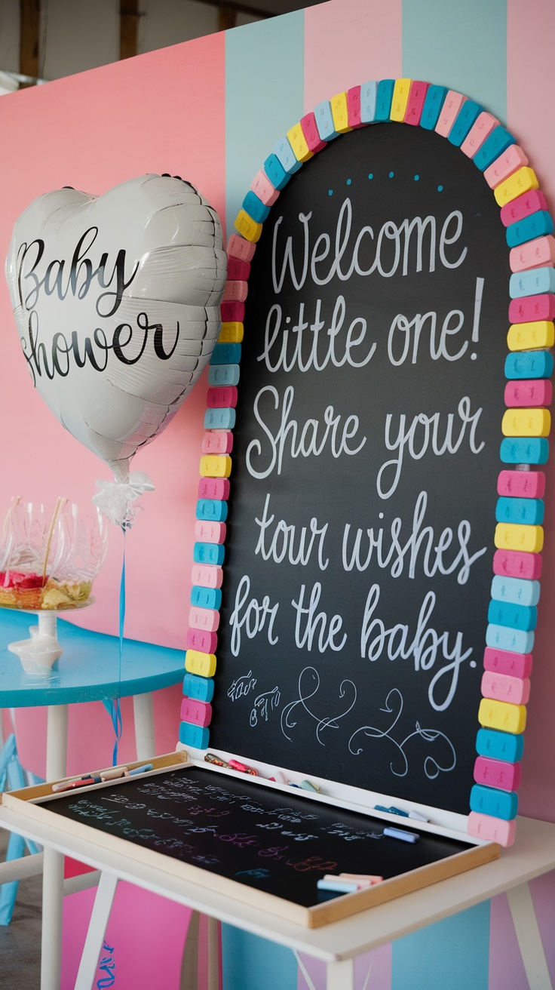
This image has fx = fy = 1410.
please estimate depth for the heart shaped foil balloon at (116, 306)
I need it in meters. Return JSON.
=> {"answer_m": 1.879}
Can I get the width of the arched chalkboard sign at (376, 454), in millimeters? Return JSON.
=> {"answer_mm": 437}
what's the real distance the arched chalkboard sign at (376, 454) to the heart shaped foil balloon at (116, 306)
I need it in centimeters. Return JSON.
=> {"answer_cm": 40.2}
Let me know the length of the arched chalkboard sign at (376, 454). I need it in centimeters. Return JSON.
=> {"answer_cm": 91.4}
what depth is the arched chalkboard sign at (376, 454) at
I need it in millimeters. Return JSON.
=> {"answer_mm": 1822}
